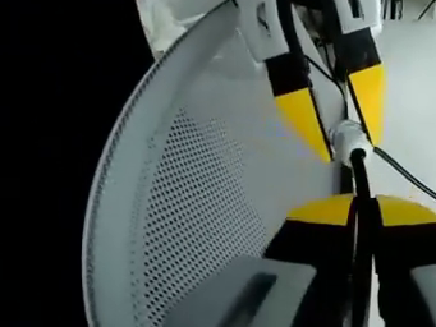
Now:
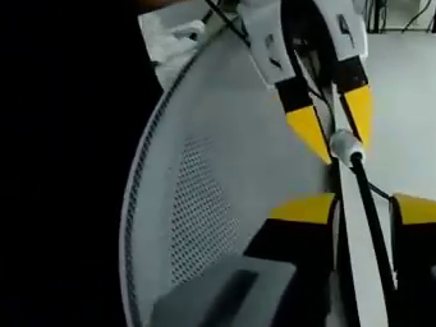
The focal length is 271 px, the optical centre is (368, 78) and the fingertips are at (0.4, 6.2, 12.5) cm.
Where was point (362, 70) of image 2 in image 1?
[373, 47]
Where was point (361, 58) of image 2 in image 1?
[372, 31]
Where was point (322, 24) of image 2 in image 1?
out of view
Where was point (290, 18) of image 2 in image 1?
out of view
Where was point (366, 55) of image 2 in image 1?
[379, 29]
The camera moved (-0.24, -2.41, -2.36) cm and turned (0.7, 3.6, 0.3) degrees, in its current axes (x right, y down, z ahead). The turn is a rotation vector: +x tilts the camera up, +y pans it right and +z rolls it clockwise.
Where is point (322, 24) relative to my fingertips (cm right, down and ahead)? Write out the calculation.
In image 1: out of view, so can't triangulate
Depth by eye: about 19.5 cm
Right of the camera = (x - centre x) * depth / focal length = (322 - 368) * 19.5 / 271 = -3.3 cm
Down from the camera = (y - centre y) * depth / focal length = (24 - 78) * 19.5 / 271 = -3.9 cm
From the fingertips = (right, down, depth) - fingertips = (-3.3, -3.9, 19.5) - (0.4, 6.2, 12.5) = (-3.7, -10.1, 7.0) cm
Between the fingers? no
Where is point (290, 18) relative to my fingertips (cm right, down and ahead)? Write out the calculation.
In image 1: out of view, so can't triangulate
Depth by eye: about 20.0 cm
Right of the camera: about -6.0 cm
Down from the camera: about -4.7 cm
From the fingertips = (right, down, depth) - fingertips = (-6.0, -4.7, 20.0) - (0.4, 6.2, 12.5) = (-6.4, -10.9, 7.5) cm
Between the fingers? no
